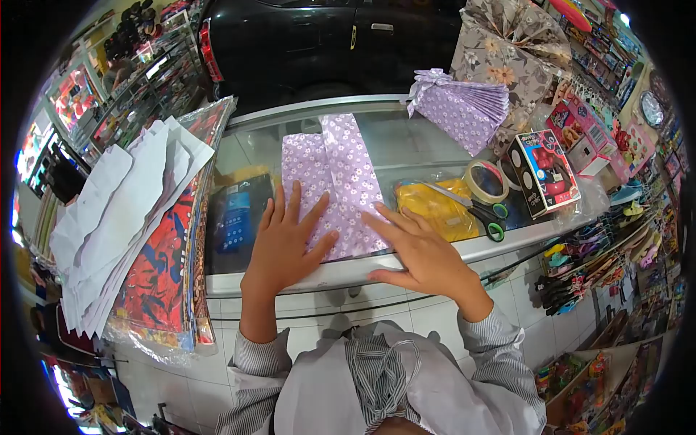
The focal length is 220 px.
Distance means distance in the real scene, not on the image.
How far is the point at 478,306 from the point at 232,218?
50.8 cm

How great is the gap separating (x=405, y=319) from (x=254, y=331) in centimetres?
116.1

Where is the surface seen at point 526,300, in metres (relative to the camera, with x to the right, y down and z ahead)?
(1.306, 0.575, 1.234)

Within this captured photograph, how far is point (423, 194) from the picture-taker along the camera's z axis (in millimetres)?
521

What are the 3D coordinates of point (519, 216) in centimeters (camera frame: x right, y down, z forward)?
(42.5, -2.2, 45.6)

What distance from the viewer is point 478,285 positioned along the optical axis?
0.252 meters

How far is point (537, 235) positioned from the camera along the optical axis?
301mm

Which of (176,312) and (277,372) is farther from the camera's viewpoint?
(277,372)

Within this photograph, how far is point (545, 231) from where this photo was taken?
0.302 metres

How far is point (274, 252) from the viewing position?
25.3 centimetres

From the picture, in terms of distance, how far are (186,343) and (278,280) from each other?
176 mm

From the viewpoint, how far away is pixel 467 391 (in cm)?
18.1

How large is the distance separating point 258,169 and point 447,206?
1.623ft

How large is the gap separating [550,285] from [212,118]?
181.8 centimetres

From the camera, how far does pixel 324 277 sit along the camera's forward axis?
278mm

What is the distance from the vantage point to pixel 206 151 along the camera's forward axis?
0.324 metres

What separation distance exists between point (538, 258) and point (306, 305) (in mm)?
1856

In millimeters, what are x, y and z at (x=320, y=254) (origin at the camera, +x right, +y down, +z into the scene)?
(-41, 37, 273)

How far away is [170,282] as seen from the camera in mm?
235
